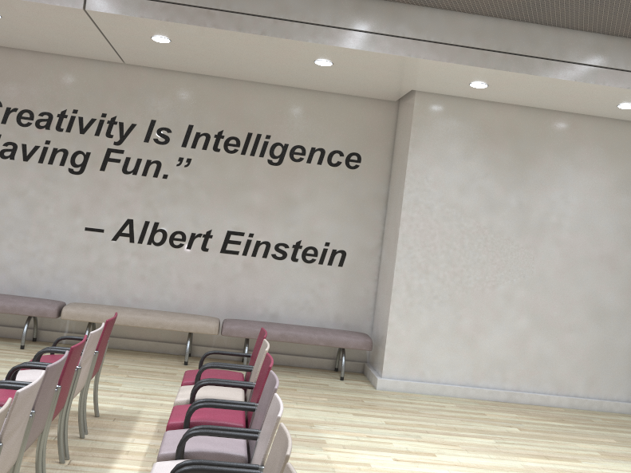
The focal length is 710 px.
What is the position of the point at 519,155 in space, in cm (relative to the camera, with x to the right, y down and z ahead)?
(243, -96, 841)

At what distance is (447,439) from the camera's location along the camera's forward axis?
6595mm

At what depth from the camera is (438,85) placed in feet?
25.5

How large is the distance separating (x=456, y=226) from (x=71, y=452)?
197 inches

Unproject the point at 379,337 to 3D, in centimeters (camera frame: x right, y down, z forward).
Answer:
(78, 122, 868)

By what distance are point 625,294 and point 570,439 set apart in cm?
234

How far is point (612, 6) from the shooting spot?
20.0ft

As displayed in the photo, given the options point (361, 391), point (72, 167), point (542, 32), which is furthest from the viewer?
point (72, 167)

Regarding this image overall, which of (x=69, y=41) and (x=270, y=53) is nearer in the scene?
(x=270, y=53)

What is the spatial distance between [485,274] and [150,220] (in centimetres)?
414

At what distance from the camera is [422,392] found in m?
8.31

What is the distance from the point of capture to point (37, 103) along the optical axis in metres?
8.60

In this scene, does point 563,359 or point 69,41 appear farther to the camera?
point 563,359

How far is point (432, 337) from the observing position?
329 inches

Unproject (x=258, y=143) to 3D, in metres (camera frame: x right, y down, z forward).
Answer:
(-0.72, -1.18, 8.91)

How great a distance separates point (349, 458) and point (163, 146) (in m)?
4.74

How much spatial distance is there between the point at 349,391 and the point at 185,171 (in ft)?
11.0

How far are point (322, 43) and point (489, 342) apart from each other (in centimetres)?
410

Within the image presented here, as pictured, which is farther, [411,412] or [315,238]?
[315,238]

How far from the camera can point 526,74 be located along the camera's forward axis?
6.81 meters

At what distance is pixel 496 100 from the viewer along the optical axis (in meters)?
8.19

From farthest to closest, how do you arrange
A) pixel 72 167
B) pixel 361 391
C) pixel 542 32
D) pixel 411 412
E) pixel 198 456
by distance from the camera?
1. pixel 72 167
2. pixel 361 391
3. pixel 411 412
4. pixel 542 32
5. pixel 198 456

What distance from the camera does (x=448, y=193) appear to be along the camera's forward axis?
8322 millimetres
